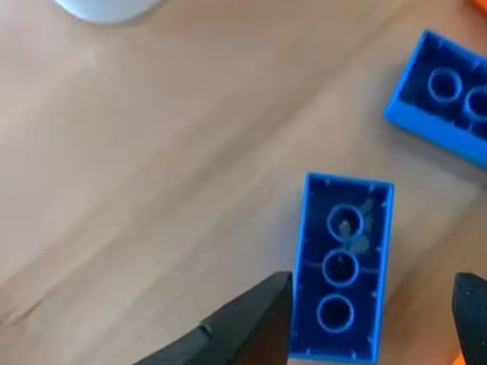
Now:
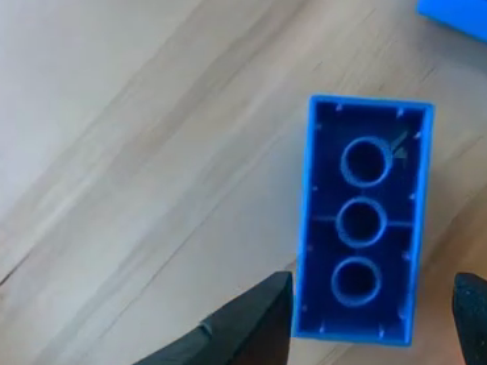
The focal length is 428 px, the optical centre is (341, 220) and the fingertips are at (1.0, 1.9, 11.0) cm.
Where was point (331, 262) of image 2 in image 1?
[316, 298]
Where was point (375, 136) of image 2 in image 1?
[352, 204]
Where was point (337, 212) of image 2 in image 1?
[322, 260]
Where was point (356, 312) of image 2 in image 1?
[334, 338]
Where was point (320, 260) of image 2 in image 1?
[308, 296]
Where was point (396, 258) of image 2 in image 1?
[366, 296]
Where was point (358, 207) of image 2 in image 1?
[338, 256]
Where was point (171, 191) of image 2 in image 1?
[185, 241]
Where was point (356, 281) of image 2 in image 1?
[335, 314]
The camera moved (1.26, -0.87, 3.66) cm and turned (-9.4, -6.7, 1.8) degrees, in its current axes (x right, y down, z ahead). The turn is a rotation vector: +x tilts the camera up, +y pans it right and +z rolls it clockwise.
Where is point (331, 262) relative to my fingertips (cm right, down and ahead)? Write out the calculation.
In image 1: (316, 298)
Lens distortion: small
Corrected for the turn = (316, 298) rotated by (9.4, 6.7, -1.8) degrees = (368, 227)
Shift in x = 368 − 331 = 37 px
Pixels from centre = 368 − 341 = 27 px
Depth = (focal length × move right − pixels from centre × move ahead) / shift = (428 × 1.26 − 27 × 3.66) / 37 = (539.28 − 98.82) / 37 = 440.46 / 37 = 11.9 cm
Right of the camera = (x − centre x) × depth / focal length = (331 − 341) × 11.9 / 428 = -0.3 cm
Down from the camera = (y − centre y) × depth / focal length = (262 − 220) × 11.9 / 428 = 1.2 cm
Offset = (right, down, depth) − fingertips = (-0.3, 1.2, 11.9) − (1.0, 1.9, 11.0) = (-1.3, -0.7, 0.9) cm
Between the fingers? maybe
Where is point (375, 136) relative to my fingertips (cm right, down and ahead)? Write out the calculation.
In image 1: (352, 204)
Lens distortion: small
Corrected for the turn = (352, 204) rotated by (9.4, 6.7, -1.8) degrees = (402, 131)
Shift in x = 402 − 375 = 27 px
Pixels from centre = 402 − 341 = 61 px
Depth = (focal length × move right − pixels from centre × move ahead) / shift = (428 × 1.26 − 61 × 3.66) / 27 = (539.28 − 223.26) / 27 = 316.02 / 27 = 11.7 cm
Right of the camera = (x − centre x) × depth / focal length = (375 − 341) × 11.7 / 428 = 0.9 cm
Down from the camera = (y − centre y) × depth / focal length = (136 − 220) × 11.7 / 428 = -2.3 cm
Offset = (right, down, depth) − fingertips = (0.9, -2.3, 11.7) − (1.0, 1.9, 11.0) = (-0.1, -4.2, 0.7) cm
Between the fingers? no
